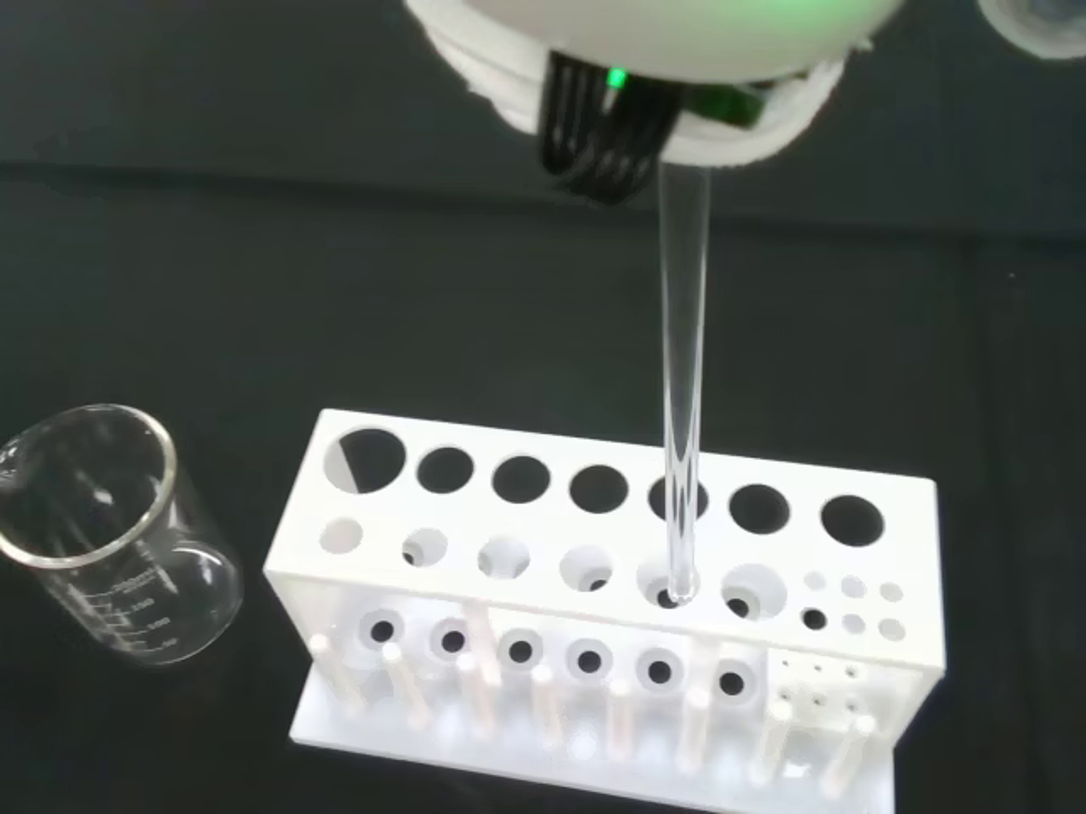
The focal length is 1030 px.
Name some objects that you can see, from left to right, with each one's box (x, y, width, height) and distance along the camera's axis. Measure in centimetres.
1. clear glass beaker: [0, 405, 243, 260]; 42.7 cm
2. white test tube rack: [265, 410, 680, 404]; 35.6 cm

